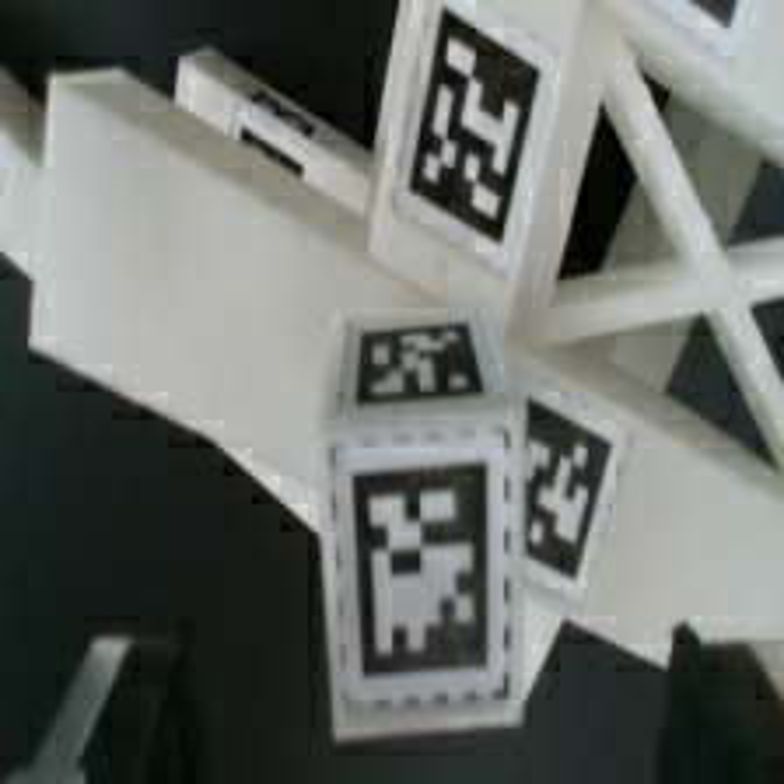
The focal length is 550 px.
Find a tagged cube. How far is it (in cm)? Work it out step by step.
Position in the image: (421, 484)
Endpoints: (323, 525), (519, 525)
Size in pixels = 519 - 323 = 196 px
Actual size ≈ 2.9 cm
Depth = focal length × actual size / size in pixels = 550 × 2.9 / 196 = 8.1 cm
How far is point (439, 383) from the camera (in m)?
0.09
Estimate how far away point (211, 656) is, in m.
0.24
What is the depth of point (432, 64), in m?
0.10
